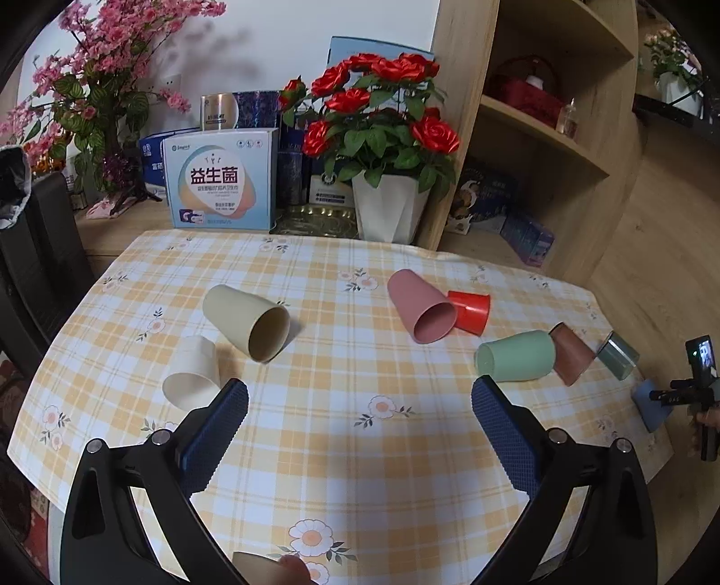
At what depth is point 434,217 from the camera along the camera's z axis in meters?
0.53

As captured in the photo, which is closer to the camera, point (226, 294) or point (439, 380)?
point (226, 294)

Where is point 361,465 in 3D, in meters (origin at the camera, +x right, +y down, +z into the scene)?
(0.003, 0.164, 0.239)

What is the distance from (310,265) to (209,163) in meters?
0.34

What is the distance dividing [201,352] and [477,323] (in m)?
0.36

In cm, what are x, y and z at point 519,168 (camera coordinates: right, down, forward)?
(53.9, -43.8, 73.9)

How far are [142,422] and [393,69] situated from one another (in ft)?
1.79

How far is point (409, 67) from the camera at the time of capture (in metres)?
0.29

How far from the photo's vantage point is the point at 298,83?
0.42 metres

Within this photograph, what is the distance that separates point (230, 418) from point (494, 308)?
0.49m

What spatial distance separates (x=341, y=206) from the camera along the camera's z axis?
76.4 cm

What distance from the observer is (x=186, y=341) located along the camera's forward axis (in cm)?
25.6

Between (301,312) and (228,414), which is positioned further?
(301,312)

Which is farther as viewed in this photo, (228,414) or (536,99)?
(536,99)

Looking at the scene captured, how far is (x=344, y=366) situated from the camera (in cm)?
33.1

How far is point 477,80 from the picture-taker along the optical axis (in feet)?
1.08

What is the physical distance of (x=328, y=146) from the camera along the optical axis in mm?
417

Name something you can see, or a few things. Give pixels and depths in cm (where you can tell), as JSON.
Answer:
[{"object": "rose pot", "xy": [387, 212], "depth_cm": 51.5}, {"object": "beige cup", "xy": [245, 322], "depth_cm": 27.5}, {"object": "black chair", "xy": [41, 252]}, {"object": "yellow checked tablecloth", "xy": [360, 450], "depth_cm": 25.2}]
